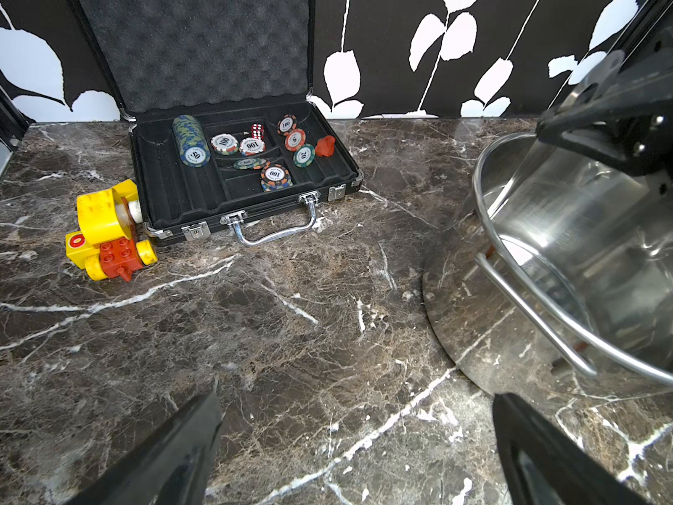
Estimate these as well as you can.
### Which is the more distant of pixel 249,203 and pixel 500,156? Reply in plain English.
pixel 249,203

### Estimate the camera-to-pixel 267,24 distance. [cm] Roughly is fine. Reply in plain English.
The camera is 42 centimetres from pixel 267,24.

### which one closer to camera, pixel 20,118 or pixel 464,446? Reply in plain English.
That would be pixel 464,446.

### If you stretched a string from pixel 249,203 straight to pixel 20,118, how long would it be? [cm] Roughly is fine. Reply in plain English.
Straight line: 41 centimetres.

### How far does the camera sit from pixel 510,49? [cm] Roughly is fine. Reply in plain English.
I'd say 57 centimetres.

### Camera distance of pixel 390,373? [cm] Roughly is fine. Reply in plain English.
About 32 centimetres from the camera.

